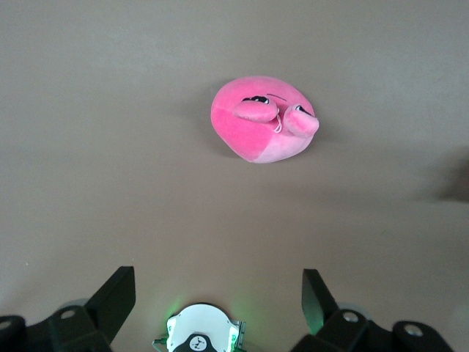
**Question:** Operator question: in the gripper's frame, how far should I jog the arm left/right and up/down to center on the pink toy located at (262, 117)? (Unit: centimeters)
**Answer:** Right by 4.5cm, up by 12.6cm.

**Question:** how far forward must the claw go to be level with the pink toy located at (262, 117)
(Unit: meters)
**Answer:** Approximately 0.234m.

